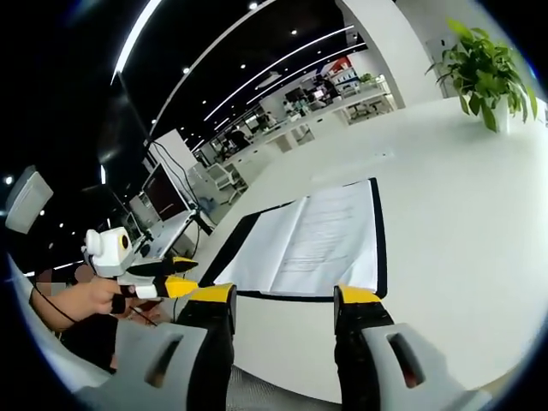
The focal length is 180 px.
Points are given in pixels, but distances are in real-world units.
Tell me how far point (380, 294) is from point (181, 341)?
0.234 meters

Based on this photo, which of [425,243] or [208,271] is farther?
[208,271]

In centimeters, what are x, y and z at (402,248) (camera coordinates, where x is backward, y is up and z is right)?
(-22.9, -6.1, 18.5)

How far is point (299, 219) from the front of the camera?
437mm

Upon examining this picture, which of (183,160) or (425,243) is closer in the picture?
(425,243)

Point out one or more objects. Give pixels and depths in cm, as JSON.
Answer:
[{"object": "folder", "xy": [317, 235], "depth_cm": 35.5}]

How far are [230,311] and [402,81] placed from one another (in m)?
2.951

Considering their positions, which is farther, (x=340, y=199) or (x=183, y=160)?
(x=183, y=160)

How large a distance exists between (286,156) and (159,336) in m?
1.157

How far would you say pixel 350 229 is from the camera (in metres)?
0.319

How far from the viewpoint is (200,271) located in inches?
20.76

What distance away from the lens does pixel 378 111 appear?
330.6 centimetres

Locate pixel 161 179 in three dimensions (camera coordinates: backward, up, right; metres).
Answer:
(-0.611, 0.122, -0.489)

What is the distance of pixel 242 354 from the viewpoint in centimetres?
22.0

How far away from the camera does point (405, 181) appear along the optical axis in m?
0.338

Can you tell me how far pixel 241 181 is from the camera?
11.334 ft

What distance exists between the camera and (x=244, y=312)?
0.301 metres

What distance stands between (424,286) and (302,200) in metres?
0.384
